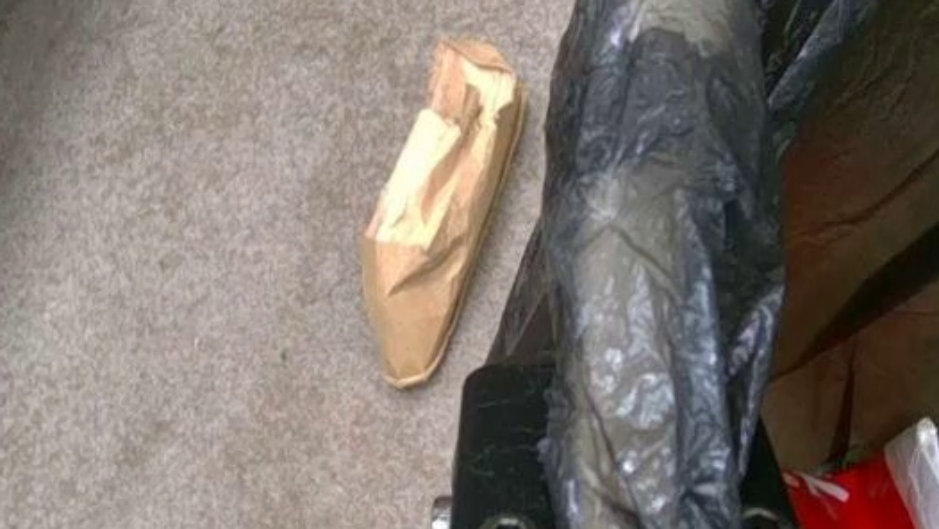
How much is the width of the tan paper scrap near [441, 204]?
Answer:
7.5 centimeters.
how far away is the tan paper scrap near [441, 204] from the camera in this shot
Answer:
57.4 centimeters.
